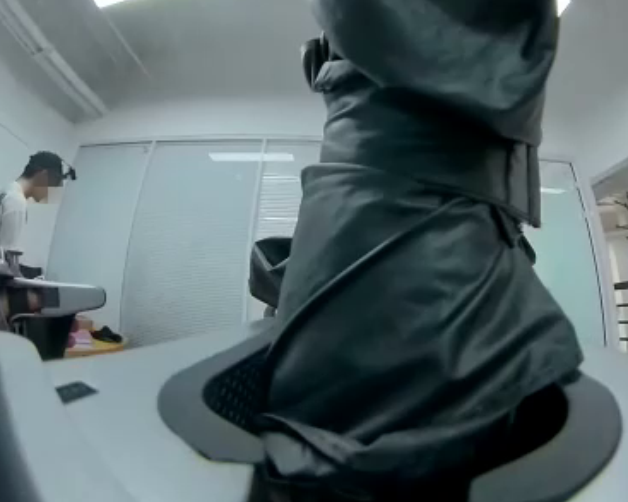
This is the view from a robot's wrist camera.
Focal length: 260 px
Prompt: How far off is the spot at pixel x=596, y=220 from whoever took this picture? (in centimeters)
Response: I'd estimate 151.5 cm.

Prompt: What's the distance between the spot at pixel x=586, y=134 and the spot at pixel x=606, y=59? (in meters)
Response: Just about 0.818 m.

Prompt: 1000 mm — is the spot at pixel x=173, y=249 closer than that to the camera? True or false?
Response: False

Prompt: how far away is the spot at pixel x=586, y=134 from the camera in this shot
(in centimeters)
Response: That's 148.0 cm.

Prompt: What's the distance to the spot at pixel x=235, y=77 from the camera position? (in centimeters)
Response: Close to 217.3 cm.

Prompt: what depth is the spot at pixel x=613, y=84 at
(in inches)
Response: 39.7 in or so.

